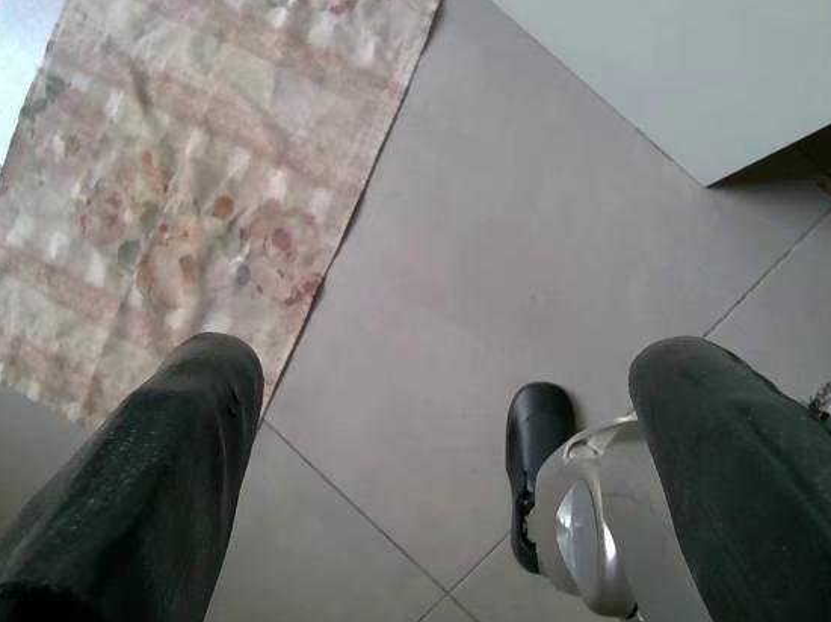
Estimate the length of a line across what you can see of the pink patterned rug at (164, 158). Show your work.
True span ~ 38.3 cm
Edges: (26, 102), (344, 232)
Apparent span = sqrt((344 - 26)**2 + (232 - 102)**2) = 344 px
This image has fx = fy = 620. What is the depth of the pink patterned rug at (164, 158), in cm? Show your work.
Distance = focal length * true span / apparent span = 620 * 38.3 / 344 = 69.0 cm
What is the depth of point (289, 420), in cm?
66.6
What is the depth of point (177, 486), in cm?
6.6
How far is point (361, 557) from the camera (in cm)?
67.0
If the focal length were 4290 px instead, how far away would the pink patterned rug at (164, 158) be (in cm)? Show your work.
Distance = focal length * true span / apparent span = 4290 * 38.3 / 344 = 477.6 cm
